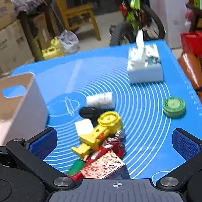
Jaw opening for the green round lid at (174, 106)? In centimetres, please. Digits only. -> 4.8
